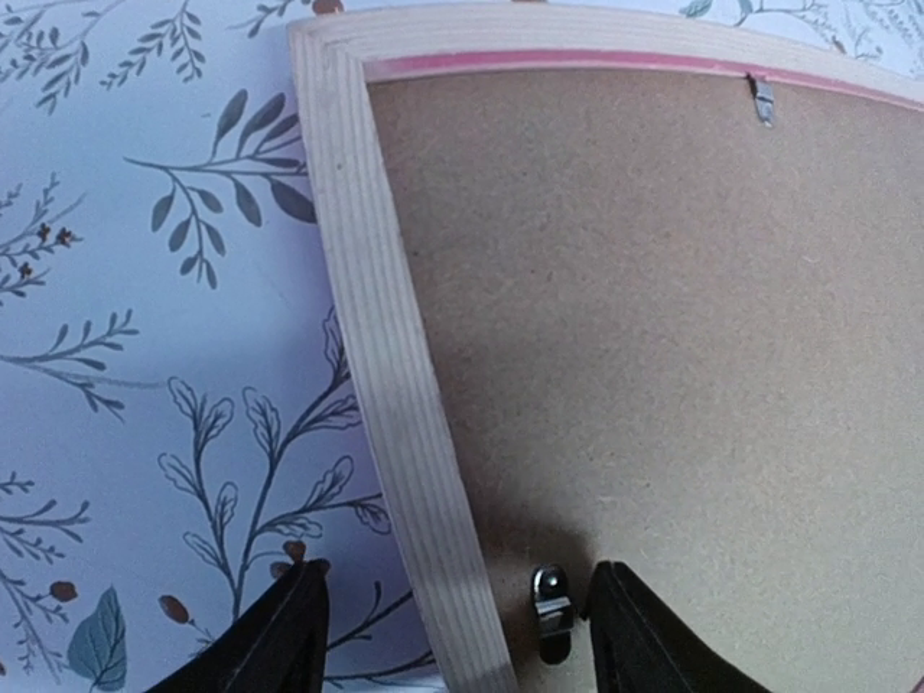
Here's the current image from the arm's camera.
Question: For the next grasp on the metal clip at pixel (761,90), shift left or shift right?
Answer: It's right for the metal clip at pixel (761,90).

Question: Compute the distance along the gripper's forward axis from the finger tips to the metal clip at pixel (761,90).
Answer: Around 3 in forward.

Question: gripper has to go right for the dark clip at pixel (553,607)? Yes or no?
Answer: yes

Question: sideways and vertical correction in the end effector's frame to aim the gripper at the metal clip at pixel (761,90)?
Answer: You'd move 4 in right and 4 in up.

